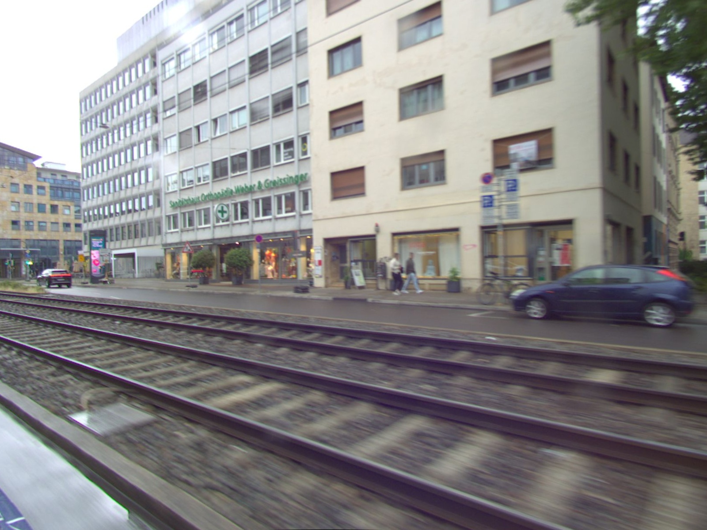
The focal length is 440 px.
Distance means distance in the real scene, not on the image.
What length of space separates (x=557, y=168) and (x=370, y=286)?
9859 millimetres

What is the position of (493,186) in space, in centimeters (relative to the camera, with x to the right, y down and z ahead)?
(460, -253, 1485)

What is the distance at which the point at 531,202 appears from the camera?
17.5 meters

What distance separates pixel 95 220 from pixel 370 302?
6006 cm

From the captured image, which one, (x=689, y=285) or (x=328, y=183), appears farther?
(x=328, y=183)

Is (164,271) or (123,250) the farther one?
(123,250)

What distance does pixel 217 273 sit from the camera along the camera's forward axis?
1278 inches

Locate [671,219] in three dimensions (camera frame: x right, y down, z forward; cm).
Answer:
(3141, -441, 4555)

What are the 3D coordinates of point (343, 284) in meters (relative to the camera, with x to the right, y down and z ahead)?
(-0.57, 1.05, 24.57)

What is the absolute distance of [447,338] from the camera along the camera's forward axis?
8.42m

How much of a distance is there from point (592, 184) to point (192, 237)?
93.1 feet

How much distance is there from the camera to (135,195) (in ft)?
182

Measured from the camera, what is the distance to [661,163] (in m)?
36.4

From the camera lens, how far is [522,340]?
7977 millimetres

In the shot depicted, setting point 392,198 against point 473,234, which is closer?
point 473,234

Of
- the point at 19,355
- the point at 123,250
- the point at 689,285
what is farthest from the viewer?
the point at 123,250

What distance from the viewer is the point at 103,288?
36.2m

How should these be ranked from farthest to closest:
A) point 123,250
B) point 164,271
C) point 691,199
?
point 691,199 → point 123,250 → point 164,271

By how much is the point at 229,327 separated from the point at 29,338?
15.2ft

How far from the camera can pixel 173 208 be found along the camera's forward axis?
36128 millimetres

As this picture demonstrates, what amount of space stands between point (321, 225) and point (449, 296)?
861cm

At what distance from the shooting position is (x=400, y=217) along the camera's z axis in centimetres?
2105

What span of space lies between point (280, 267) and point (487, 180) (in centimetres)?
1612
